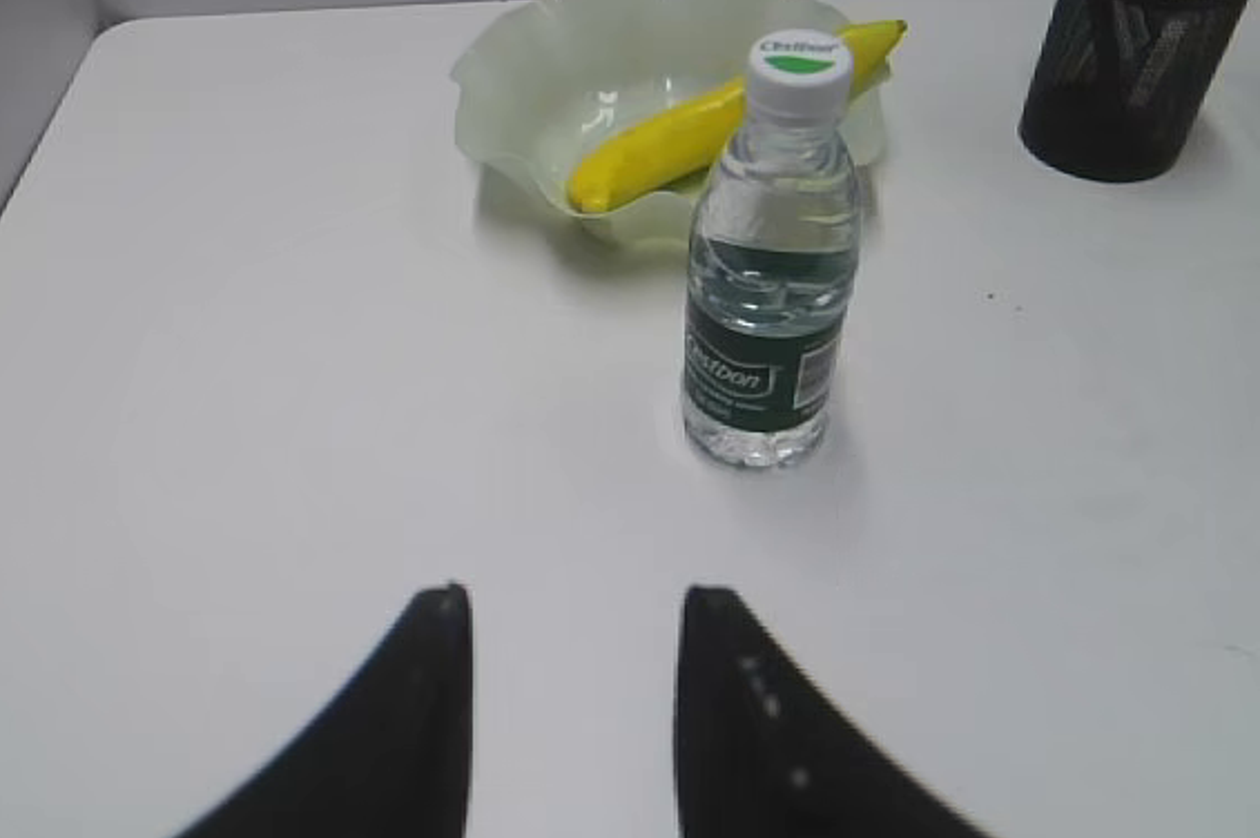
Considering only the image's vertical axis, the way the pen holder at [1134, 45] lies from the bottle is up.
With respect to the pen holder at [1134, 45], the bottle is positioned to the left in the frame.
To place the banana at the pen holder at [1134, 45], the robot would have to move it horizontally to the right in the image.
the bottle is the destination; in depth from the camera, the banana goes closer
